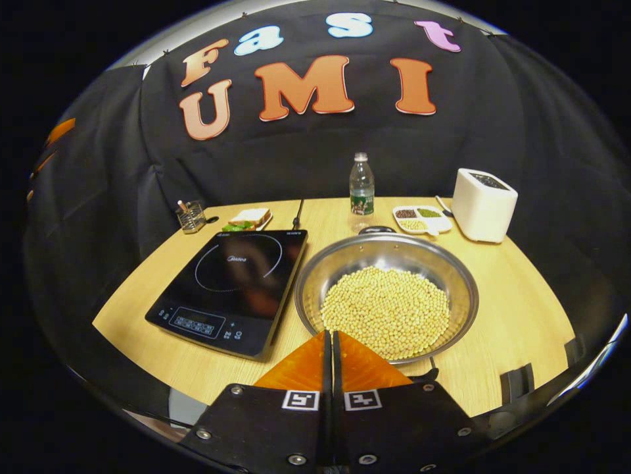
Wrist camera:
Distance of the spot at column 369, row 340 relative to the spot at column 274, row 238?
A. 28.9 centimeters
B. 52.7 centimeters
A
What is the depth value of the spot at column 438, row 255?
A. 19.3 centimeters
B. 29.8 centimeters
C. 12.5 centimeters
B
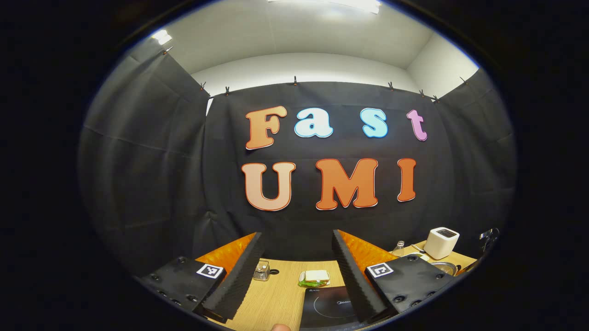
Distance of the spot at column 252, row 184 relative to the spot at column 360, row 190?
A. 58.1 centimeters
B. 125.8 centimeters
A
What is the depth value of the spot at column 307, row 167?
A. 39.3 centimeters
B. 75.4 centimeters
B
